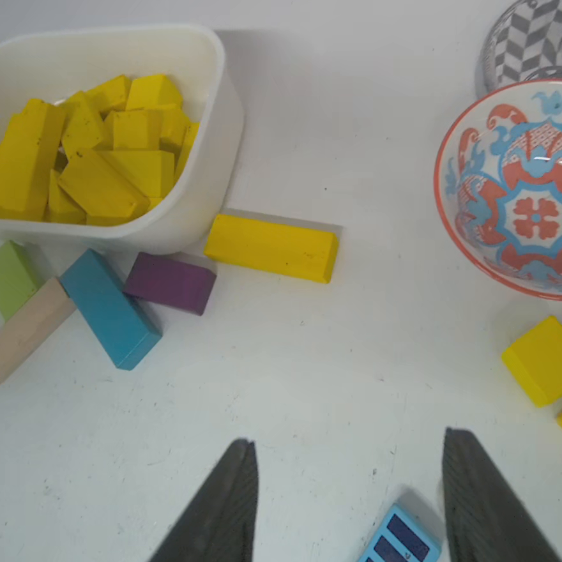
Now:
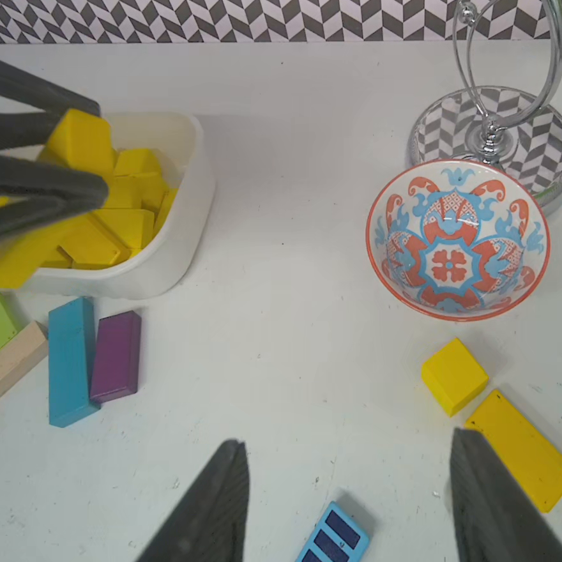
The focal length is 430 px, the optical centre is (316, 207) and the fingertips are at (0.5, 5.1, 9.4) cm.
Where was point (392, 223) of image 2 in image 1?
[465, 165]
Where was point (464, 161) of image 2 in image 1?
out of view
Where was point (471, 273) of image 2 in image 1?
out of view
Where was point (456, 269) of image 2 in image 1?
[545, 222]
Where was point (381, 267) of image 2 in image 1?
[454, 223]
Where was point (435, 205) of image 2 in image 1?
[519, 141]
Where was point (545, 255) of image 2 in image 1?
out of view
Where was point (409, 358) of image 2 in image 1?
[487, 336]
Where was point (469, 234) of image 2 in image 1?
out of view
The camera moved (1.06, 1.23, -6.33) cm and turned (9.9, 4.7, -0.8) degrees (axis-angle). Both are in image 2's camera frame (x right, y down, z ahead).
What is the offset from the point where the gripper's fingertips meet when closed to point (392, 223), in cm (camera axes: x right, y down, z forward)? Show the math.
In image 1: (465, 165)
Lens distortion: small
With the camera's turn undone = (465, 165) rotated by (-9.9, -4.7, 0.8) degrees = (426, 241)
Parallax in x = 426 - 392 = 34 px
Pixels from centre = 426 - 316 = 110 px
Depth = (focal length * move right - pixels from centre * move ahead) / parallax = (430 * 1.06 - 110 * (-6.33)) / 34 = (455.8 - (-696.3)) / 34 = 1152.1 / 34 = 33.9 cm
Right of the camera ≈ 5.9 cm
Down from the camera ≈ 1.1 cm
Offset = (right, down, depth) - fingertips = (5.9, 1.1, 33.9) - (0.5, 5.1, 9.4) = (5.4, -4.0, 24.5) cm
Between the fingers? no
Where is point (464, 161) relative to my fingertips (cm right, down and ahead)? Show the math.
In image 1: out of view, so can't triangulate
Depth by eye ≈ 32.3 cm
Right of the camera ≈ 11.0 cm
Down from the camera ≈ -3.3 cm
Offset = (right, down, depth) - fingertips = (11.0, -3.3, 32.3) - (0.5, 5.1, 9.4) = (10.5, -8.4, 22.9) cm
Between the fingers? no
